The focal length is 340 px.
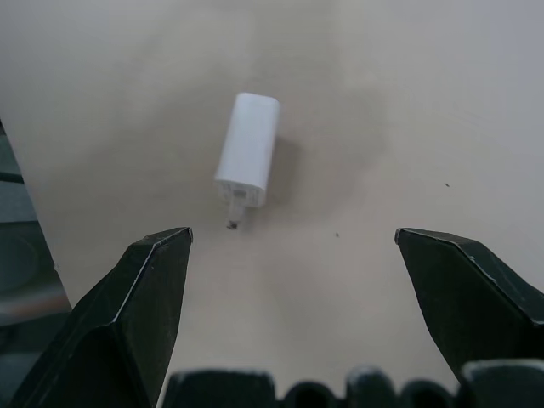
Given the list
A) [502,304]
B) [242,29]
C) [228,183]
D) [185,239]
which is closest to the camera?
[502,304]

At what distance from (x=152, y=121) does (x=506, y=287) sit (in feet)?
0.631

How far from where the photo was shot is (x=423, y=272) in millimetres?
87

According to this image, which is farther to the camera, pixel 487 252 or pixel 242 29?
pixel 242 29

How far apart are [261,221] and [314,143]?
0.193 feet

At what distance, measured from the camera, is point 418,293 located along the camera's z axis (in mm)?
90

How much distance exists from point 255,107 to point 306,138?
1.81 inches

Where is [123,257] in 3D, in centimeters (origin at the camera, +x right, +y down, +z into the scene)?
(-3.1, 1.2, 7.1)

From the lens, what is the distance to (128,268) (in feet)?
0.222

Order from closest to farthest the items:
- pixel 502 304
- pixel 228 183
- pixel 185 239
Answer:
pixel 502 304 → pixel 185 239 → pixel 228 183

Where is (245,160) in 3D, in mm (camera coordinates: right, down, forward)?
(-10, -20, 158)

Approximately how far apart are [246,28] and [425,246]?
0.194 metres

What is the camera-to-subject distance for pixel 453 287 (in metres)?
0.075

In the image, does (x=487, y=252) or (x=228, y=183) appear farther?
(x=228, y=183)

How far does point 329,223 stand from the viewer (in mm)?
182

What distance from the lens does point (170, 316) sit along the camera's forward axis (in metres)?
0.080

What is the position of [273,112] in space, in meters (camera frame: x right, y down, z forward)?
(0.003, -0.045, 0.168)

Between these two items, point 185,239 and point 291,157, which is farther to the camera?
point 291,157

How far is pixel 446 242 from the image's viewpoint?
0.077 metres

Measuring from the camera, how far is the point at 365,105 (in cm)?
21.1

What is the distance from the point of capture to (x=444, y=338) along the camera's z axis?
0.079m

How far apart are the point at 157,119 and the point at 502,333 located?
0.639 feet

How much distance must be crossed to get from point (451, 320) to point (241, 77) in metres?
0.182
